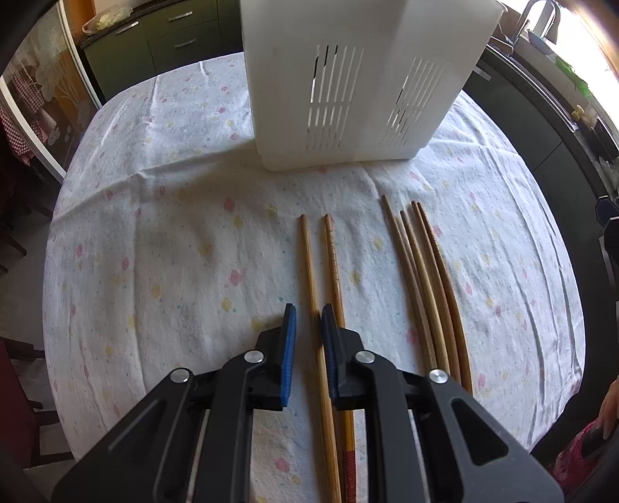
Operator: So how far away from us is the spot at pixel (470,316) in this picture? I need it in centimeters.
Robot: ~13.5 cm.
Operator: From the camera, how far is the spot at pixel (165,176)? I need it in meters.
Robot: ~0.156 m.
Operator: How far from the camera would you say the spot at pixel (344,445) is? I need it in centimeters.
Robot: ~10.3 cm.
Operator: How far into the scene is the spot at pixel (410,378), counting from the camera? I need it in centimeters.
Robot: ~7.0 cm.
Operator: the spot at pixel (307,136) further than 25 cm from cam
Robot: No.
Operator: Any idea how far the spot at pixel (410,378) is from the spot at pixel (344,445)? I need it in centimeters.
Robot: ~7.6 cm.
